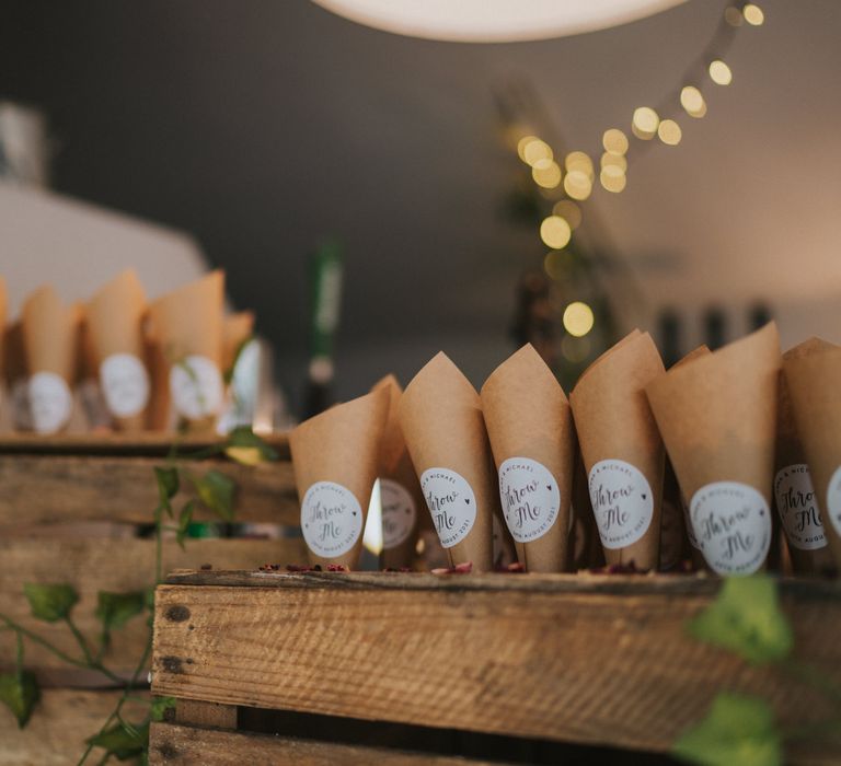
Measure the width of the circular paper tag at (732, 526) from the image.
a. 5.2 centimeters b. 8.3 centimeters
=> a. 5.2 centimeters
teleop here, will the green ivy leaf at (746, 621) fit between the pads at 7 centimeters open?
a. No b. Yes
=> b. Yes
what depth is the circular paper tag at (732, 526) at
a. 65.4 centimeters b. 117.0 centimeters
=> a. 65.4 centimeters
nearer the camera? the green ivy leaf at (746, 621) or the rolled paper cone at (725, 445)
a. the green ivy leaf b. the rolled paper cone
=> a. the green ivy leaf
